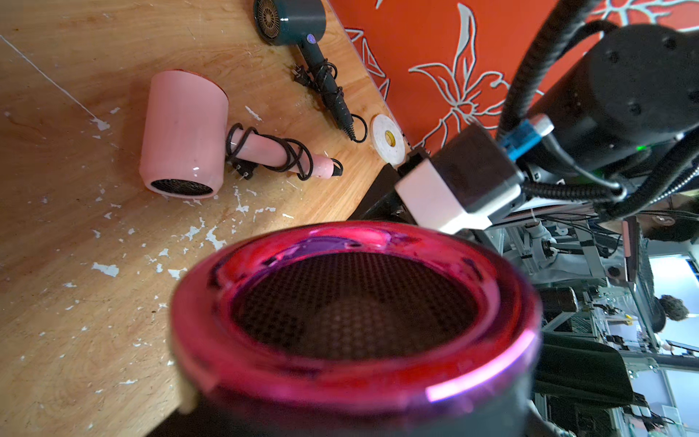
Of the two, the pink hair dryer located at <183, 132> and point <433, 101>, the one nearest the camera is the pink hair dryer located at <183, 132>.
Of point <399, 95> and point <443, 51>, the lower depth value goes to point <443, 51>.
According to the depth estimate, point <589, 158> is 135 mm from the camera.
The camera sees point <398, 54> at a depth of 661 mm.
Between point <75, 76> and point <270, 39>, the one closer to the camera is point <75, 76>.
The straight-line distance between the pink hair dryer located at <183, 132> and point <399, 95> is 618 mm.
